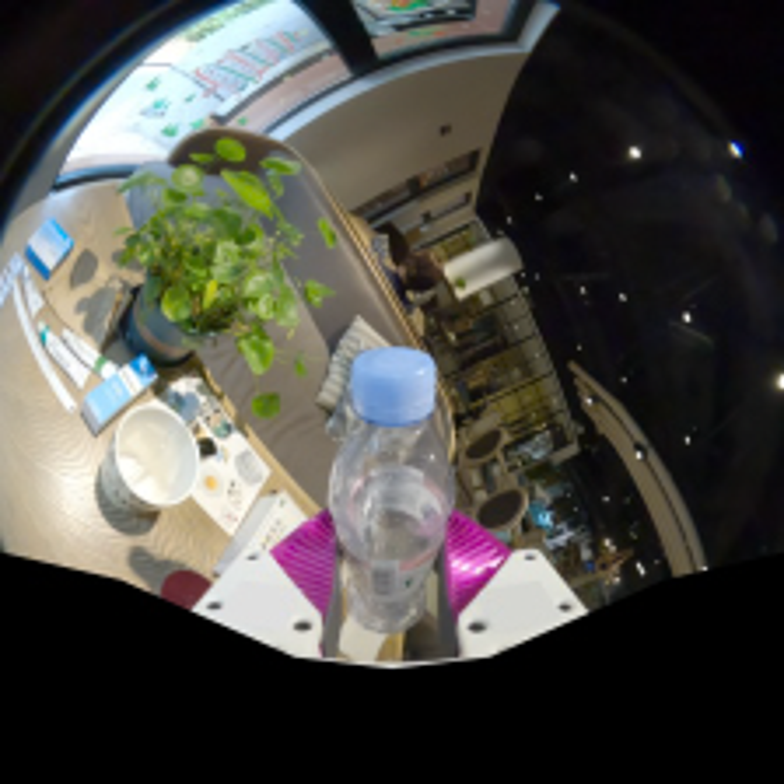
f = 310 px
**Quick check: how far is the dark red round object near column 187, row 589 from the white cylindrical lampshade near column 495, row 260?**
5.301 meters.

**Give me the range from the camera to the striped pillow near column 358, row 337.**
1.238 meters.

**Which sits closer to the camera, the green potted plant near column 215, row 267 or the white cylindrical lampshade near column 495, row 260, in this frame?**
The green potted plant.

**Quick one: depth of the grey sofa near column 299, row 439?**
0.948 meters.

